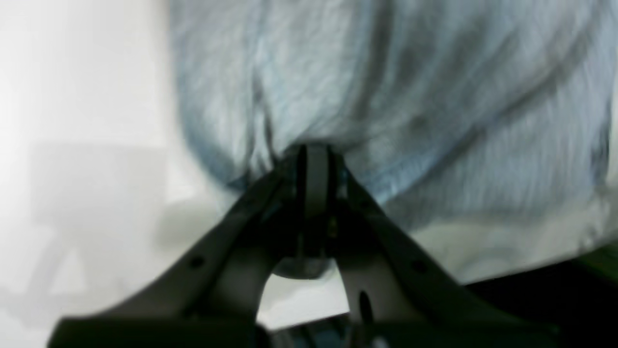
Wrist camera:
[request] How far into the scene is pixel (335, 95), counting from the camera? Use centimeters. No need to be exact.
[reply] about 13 centimetres
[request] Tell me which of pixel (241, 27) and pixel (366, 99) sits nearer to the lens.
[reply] pixel (241, 27)
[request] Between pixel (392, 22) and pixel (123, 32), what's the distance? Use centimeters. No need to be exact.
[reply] about 11 centimetres
